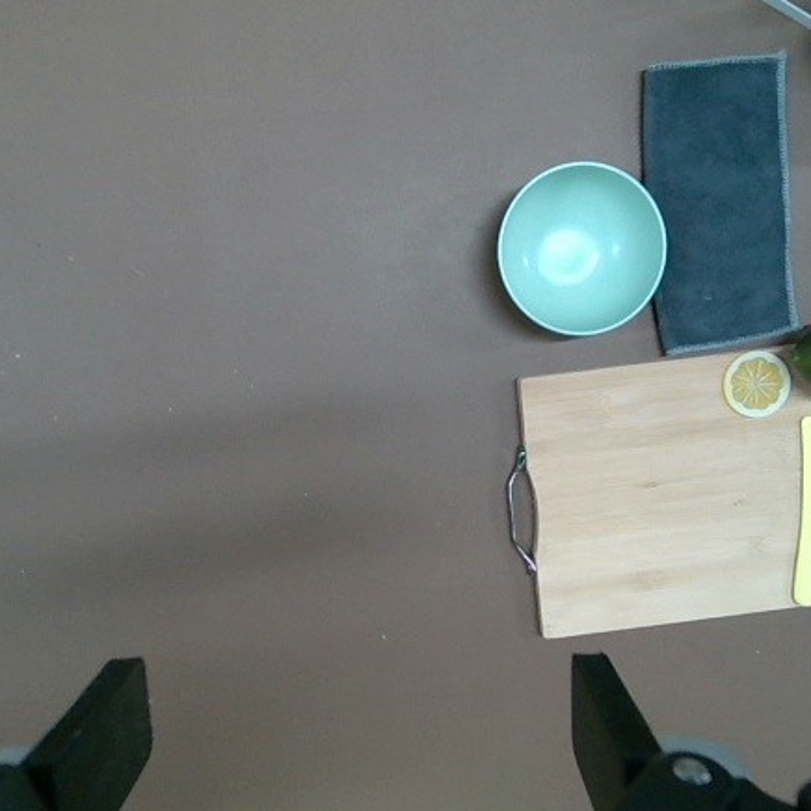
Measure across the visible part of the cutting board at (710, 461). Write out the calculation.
Actual span ~ 23.4 cm
Opposite edges: (698, 357), (728, 614)
Span in pixels = sqrt((728 - 698)**2 + (614 - 357)**2) = 259 px
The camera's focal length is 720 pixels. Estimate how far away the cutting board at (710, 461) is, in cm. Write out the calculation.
Distance from the camera = focal length * actual span / span in pixels = 720 * 23.4 / 259 = 65.1 cm
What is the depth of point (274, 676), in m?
0.644
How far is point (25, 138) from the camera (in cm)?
57.8
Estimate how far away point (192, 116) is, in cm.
58.1
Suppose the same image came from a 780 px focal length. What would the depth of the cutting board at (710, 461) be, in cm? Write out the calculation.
Distance from the camera = focal length * actual span / span in pixels = 780 * 23.4 / 259 = 70.5 cm
